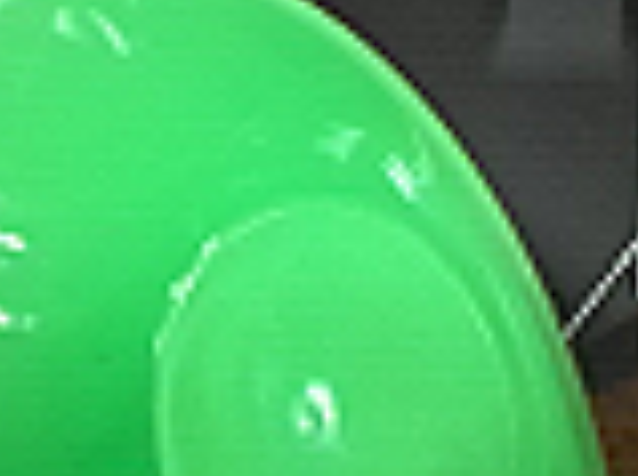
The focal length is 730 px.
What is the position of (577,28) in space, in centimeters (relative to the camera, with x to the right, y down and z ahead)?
(14.8, -12.1, 39.9)

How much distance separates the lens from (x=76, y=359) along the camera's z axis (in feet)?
0.645

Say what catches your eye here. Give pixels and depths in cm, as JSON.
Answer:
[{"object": "bright green bowl", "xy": [189, 294], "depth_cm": 19.4}]

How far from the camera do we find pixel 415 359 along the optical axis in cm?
16.3

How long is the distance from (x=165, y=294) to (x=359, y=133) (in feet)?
0.236

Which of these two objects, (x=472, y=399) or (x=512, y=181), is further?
(x=512, y=181)

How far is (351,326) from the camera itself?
176 millimetres

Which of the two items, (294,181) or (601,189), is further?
(601,189)

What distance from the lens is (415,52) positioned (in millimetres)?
434

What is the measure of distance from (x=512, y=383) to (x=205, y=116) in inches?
3.68

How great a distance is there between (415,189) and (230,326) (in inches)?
2.63

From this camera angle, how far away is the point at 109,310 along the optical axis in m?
0.195

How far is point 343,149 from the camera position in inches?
6.39

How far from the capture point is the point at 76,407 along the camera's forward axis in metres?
0.199

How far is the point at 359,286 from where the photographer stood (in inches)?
6.82

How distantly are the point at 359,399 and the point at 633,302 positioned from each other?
0.238 m

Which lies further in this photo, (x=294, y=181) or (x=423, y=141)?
(x=294, y=181)

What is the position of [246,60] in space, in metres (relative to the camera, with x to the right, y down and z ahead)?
(-0.015, -0.038, 0.159)
